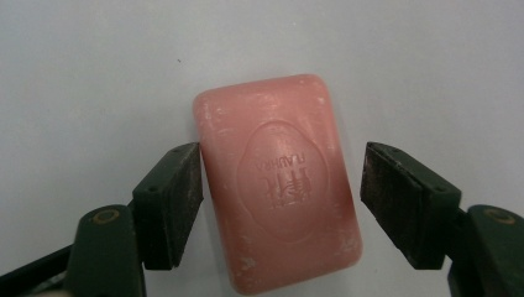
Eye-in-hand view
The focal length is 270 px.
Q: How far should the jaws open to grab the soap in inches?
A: 1.9 in
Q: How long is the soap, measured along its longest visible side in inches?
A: 2.8 in
